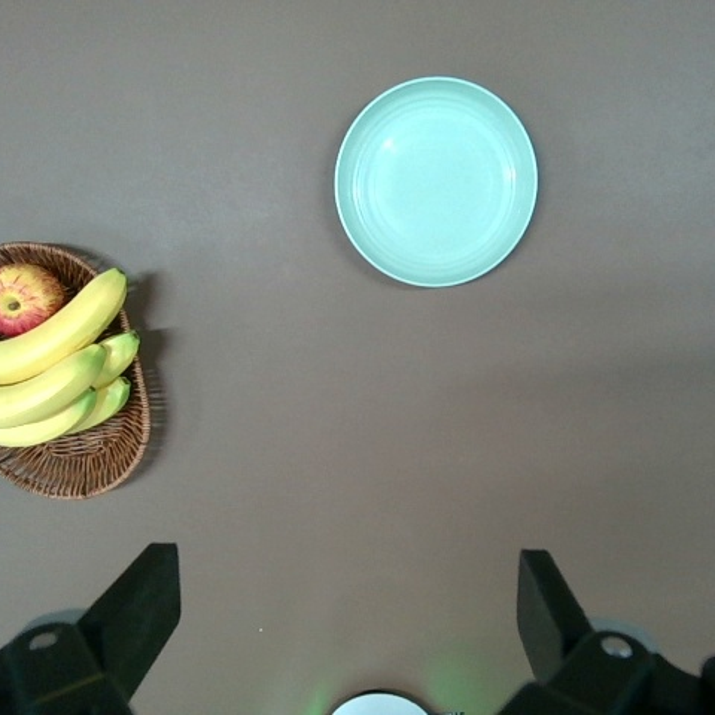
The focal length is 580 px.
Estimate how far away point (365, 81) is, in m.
0.57
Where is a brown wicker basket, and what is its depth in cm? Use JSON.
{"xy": [81, 465], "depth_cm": 64.4}
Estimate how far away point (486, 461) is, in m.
0.65
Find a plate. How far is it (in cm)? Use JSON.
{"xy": [435, 167], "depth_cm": 57.9}
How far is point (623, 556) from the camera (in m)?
0.67
